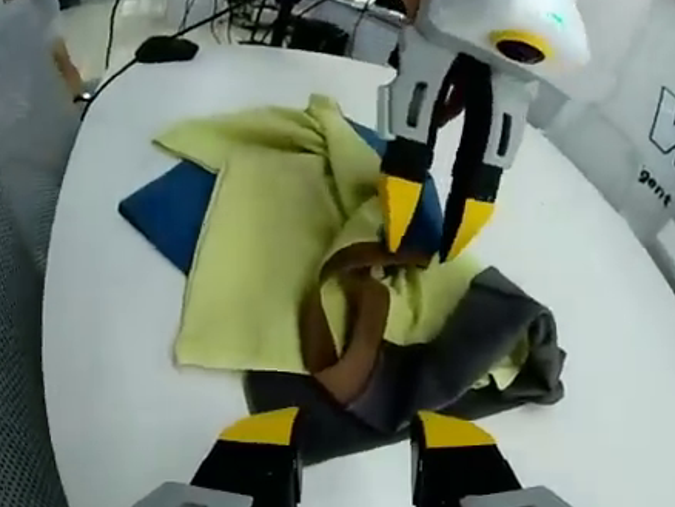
How far into the scene is the spot at <527, 190>, counting from the camera?
A: 44.9 centimetres
B: 21.8 centimetres
C: 92.5 centimetres
Answer: A
In terms of distance from the camera, by what margin does the spot at <332, 2> exceed the spot at <563, 251>?
A: 95.1 centimetres
B: 187.3 centimetres
Answer: B
Does the spot at <415, 70> appear deeper in the image than the spot at <395, 305>?
A: Yes
B: No
Answer: B
the spot at <526, 133> further than 190 centimetres from cam
A: No
B: Yes
Answer: A
The spot at <290, 177> is how far from the camera?
A: 24.9 centimetres
B: 10.0 centimetres
C: 6.4 centimetres
D: 15.8 centimetres
Answer: A
Estimate the real-world distance between the spot at <395, 305> and the spot at <332, 2>.
A: 560.0 centimetres
B: 1035.1 centimetres
C: 302.9 centimetres
Answer: C
